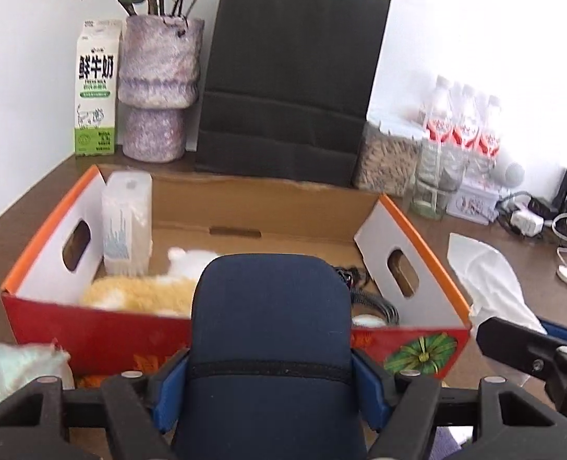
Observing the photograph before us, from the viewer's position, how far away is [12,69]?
608 mm

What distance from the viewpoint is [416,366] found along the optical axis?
0.265 m

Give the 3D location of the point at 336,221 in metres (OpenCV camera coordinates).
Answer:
(0.063, -0.011, 0.461)

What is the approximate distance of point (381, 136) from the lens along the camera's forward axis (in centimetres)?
61.2

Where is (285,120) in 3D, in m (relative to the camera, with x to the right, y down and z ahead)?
(0.003, -0.172, 0.595)

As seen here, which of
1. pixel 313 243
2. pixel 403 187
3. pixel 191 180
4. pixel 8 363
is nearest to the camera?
pixel 8 363

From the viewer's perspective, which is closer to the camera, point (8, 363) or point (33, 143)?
point (8, 363)

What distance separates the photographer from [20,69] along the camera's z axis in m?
0.612

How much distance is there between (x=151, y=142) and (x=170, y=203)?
0.230 m

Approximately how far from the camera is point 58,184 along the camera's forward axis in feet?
1.637

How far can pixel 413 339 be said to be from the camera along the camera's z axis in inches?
9.80

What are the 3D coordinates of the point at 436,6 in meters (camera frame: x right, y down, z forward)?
(0.285, -0.421, 0.601)

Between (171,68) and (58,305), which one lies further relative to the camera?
(171,68)

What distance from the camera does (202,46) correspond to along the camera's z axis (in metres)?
0.603

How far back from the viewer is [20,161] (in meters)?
0.706

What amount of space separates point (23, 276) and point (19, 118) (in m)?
0.643

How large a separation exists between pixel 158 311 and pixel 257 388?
14.0 centimetres

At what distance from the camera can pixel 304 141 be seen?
610 mm

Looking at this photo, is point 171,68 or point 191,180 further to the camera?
point 171,68

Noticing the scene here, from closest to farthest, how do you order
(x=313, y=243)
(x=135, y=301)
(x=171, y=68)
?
(x=135, y=301), (x=313, y=243), (x=171, y=68)

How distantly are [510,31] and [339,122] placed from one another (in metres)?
0.442

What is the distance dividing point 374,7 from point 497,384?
571mm

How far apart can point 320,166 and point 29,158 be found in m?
0.612
